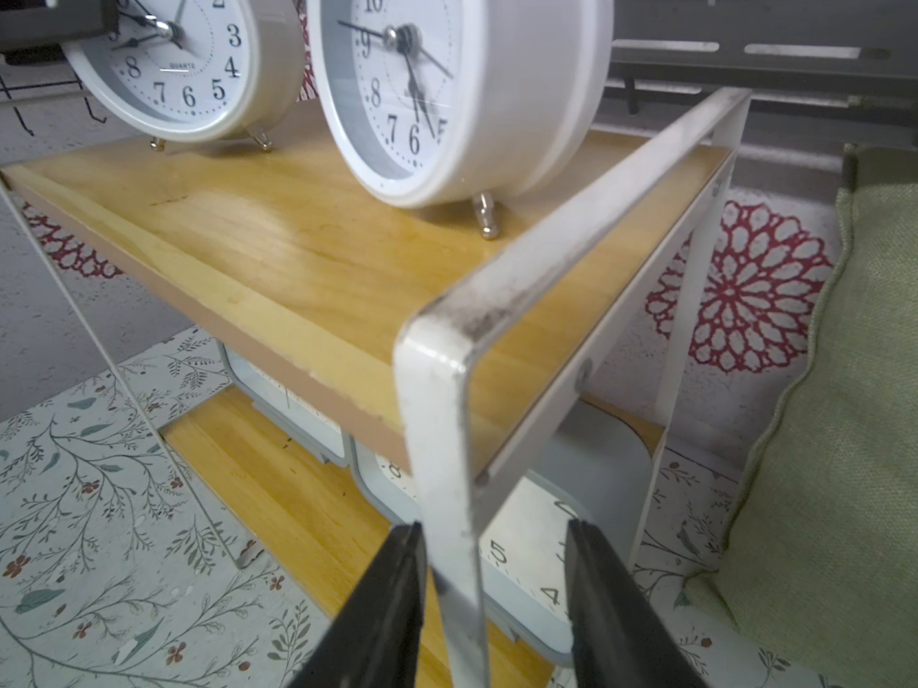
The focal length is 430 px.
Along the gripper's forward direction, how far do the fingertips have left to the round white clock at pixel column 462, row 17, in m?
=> 0.044m
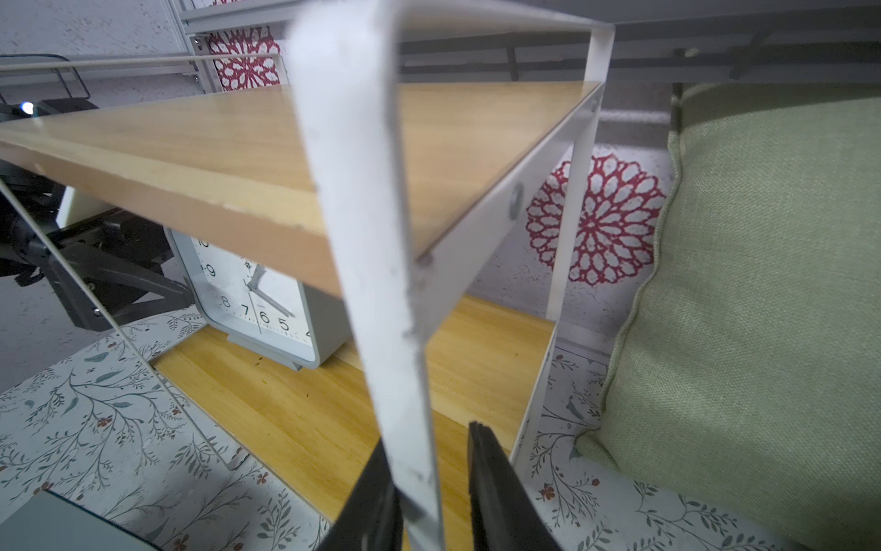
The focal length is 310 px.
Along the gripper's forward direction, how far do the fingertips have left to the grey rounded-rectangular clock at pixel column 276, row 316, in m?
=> 0.132m
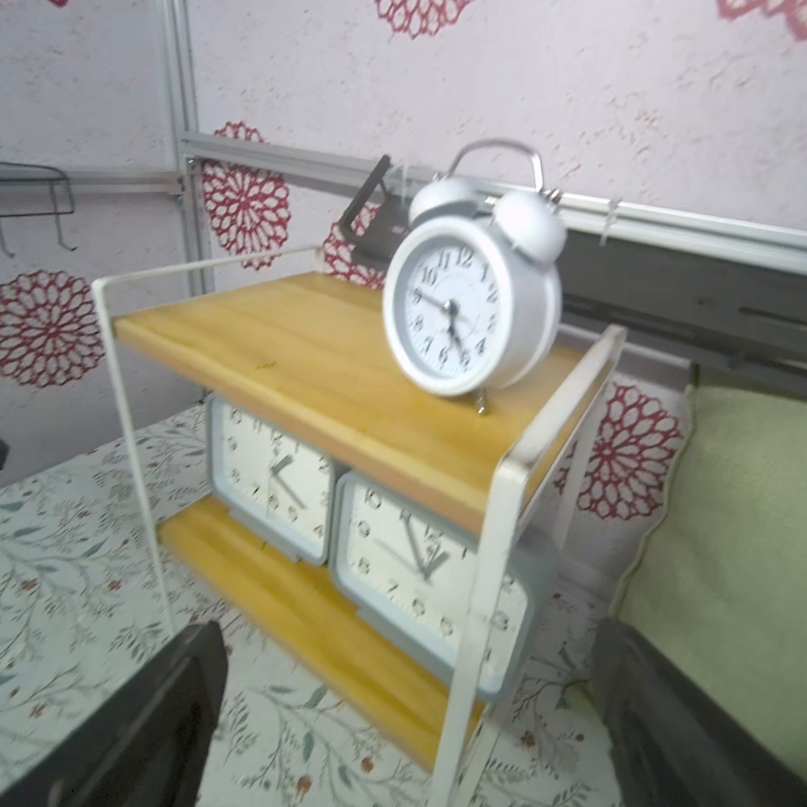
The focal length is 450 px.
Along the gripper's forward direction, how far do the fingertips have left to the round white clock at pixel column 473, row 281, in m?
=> 0.159m
